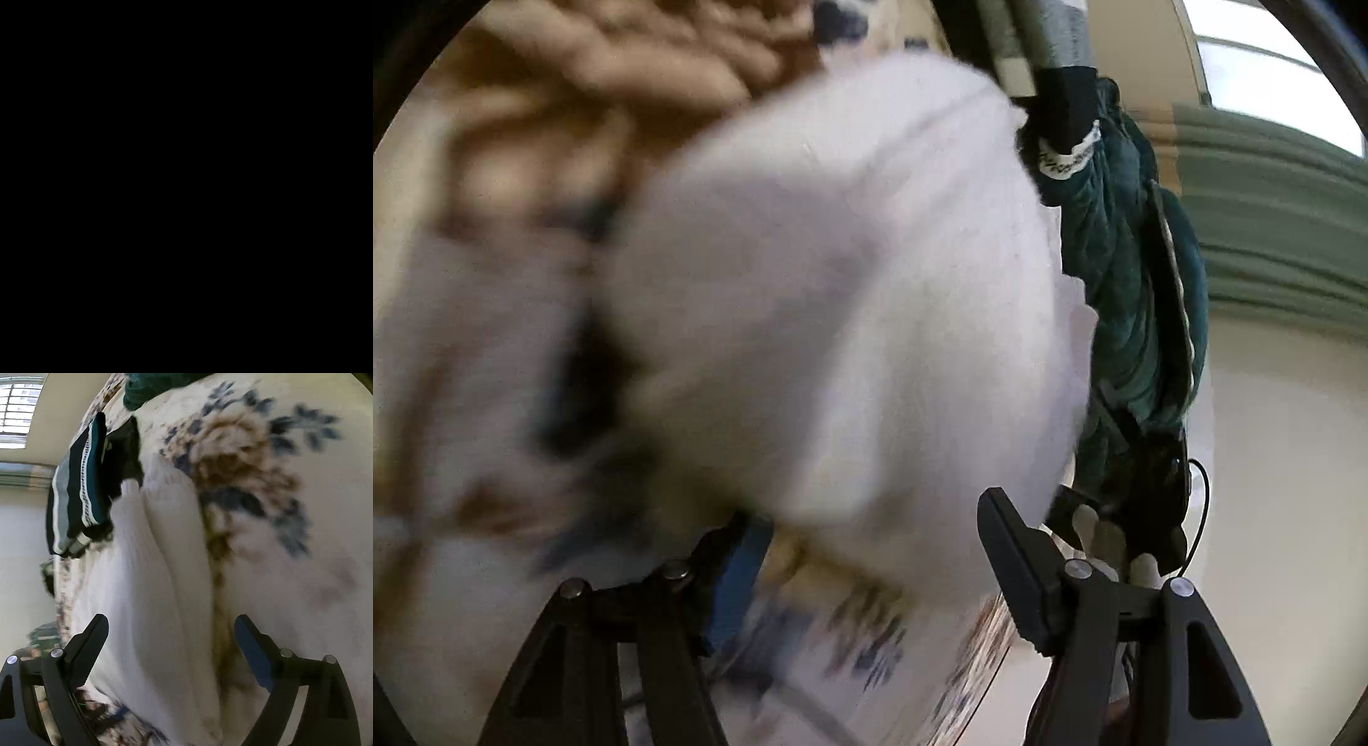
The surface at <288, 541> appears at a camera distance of 122 millimetres.
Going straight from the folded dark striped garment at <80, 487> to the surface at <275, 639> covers 325 millimetres.
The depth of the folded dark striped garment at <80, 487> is 233 millimetres.
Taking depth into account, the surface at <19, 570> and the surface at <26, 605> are 407 millimetres apart.
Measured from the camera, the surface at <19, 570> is 1319 millimetres away.
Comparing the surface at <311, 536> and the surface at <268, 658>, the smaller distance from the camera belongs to the surface at <268, 658>.
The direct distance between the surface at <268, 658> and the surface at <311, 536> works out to 93 millimetres.
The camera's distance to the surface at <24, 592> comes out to 1315 millimetres.
